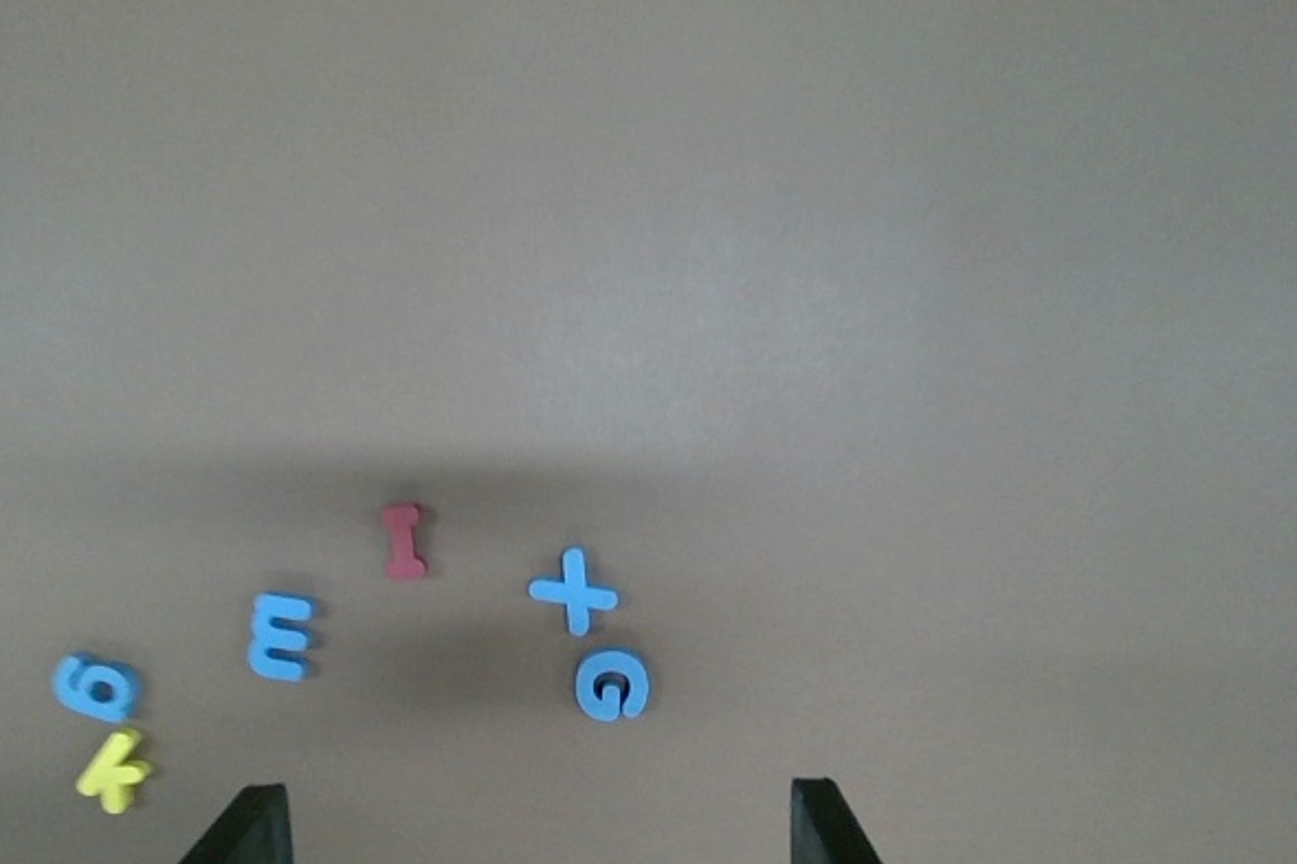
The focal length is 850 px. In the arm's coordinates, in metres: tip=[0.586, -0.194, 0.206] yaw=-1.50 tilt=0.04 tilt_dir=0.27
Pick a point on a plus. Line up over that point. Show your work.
Plus: at (581, 596)
Where the gripper would land: (573, 588)
Offset right in the picture: about 0.003 m
Offset up in the picture: about -0.004 m
Picture right, in the arm's axes = (cos(yaw), sin(yaw)) = (cos(-1.50), sin(-1.50)) = (0.071, -0.997)
Picture up, in the arm's axes = (-sin(yaw), cos(yaw)) = (0.997, 0.071)
Move = offset right * picture right + offset up * picture up = 0.003 * (0.071, -0.997) + (-0.004) * (0.997, 0.071) = (-0.004, -0.003) m
Goal = tip + move = (0.586, -0.194) + (-0.004, -0.003) = (0.582, -0.197) m
Length of the move = sqrt((-0.004)^2 + (-0.003)^2) = 0.005 m
Lined up before the move (within 0.02 m)? 0.005 < 0.02, so yes
